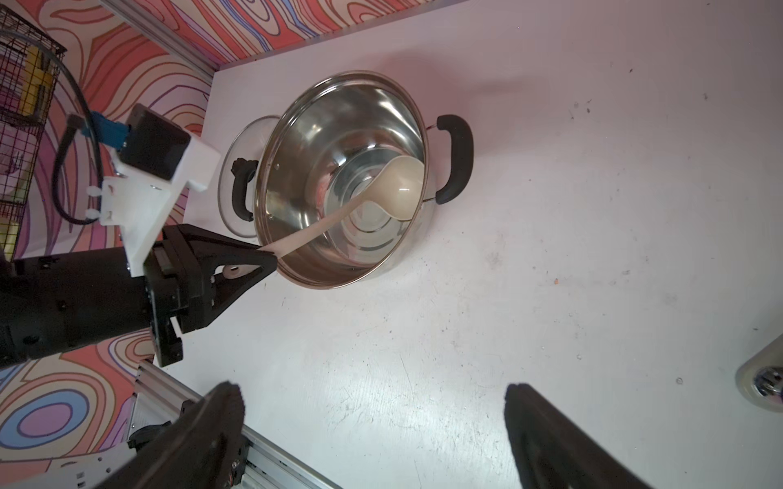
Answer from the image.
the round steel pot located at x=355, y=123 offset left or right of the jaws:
left: 38 mm
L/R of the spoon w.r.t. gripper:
right
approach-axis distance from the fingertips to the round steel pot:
383 mm
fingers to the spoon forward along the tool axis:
305 mm
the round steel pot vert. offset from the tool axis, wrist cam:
up: 55 mm
